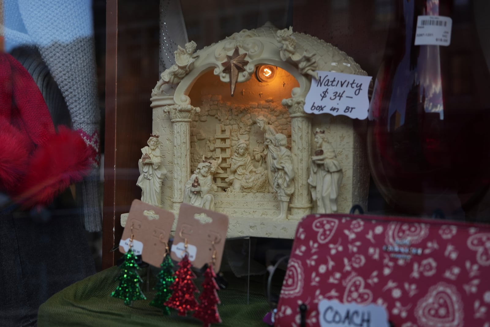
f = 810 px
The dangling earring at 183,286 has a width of 2.2cm.
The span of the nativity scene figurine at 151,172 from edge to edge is 2.7cm.
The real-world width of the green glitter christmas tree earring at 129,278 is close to 2.2cm.
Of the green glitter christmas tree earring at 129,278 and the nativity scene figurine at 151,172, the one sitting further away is the nativity scene figurine.
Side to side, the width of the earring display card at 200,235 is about 4.4cm.
